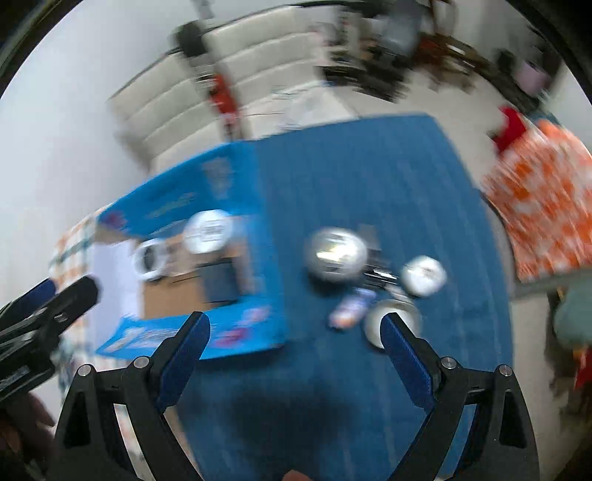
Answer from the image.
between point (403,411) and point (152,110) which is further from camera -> Point (152,110) is further.
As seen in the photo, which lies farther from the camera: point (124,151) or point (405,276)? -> Point (124,151), it's more distant.
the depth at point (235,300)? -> Its depth is about 296 mm.
